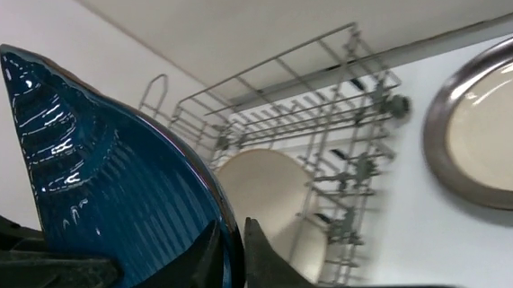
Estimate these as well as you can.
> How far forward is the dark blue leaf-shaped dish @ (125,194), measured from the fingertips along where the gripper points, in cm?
3.9 centimetres
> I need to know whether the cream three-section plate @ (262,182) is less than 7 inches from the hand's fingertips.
no
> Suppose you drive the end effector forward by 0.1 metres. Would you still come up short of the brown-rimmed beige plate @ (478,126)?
yes
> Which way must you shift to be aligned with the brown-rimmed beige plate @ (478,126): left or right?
right
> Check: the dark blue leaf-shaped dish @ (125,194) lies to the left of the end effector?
yes
